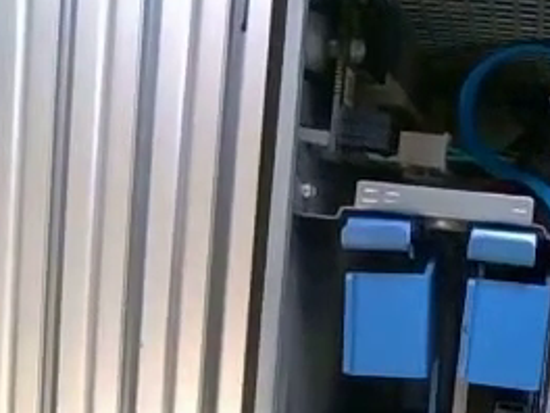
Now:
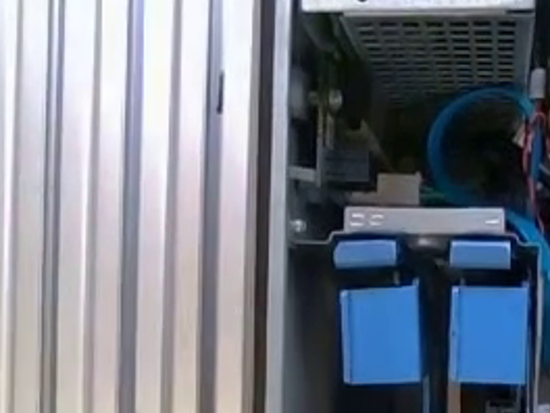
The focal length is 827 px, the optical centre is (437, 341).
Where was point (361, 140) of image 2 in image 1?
[385, 94]
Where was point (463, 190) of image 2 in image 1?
[494, 152]
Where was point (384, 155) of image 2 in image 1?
[411, 105]
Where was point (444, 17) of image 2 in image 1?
out of view
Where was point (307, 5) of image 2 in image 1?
out of view
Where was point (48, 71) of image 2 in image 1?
out of view
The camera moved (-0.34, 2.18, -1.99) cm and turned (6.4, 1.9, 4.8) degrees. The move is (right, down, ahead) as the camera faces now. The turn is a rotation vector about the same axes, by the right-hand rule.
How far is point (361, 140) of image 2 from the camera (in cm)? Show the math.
In image 1: (385, 94)
Lens distortion: small
With the camera's turn undone = (385, 94) rotated by (-6.4, -1.9, -4.8) degrees = (343, 197)
Shift in y = 197 - 140 = 57 px
Pixels from centre = 197 - 341 = -144 px
Depth = (focal length * move down - pixels from centre * move ahead) / shift = (827 * 2.18 - (-144) * (-1.99)) / 57 = (1802.86 - 286.56) / 57 = 1516.3 / 57 = 26.6 cm
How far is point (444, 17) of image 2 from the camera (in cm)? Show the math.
In image 1: out of view, so can't triangulate
Depth ≈ 21.8 cm
